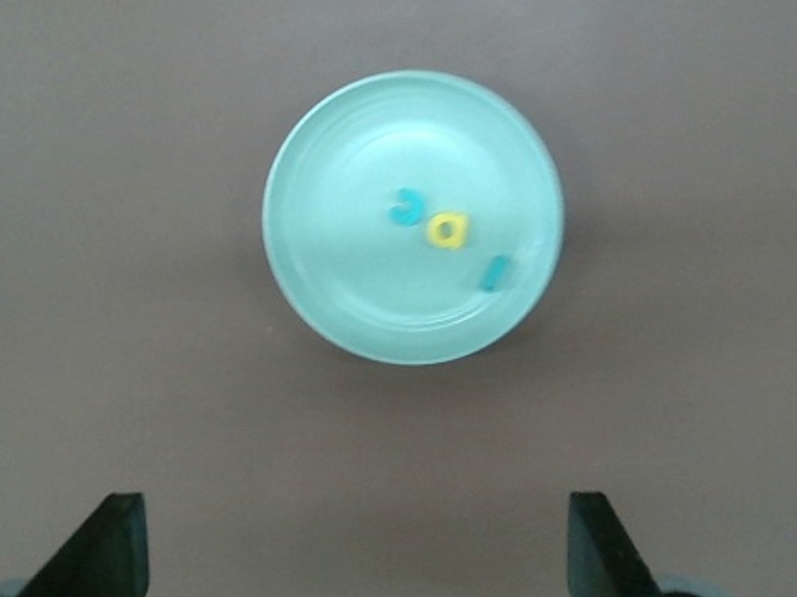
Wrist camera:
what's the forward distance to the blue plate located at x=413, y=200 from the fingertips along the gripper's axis 13.1 in
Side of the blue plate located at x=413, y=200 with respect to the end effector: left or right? Right
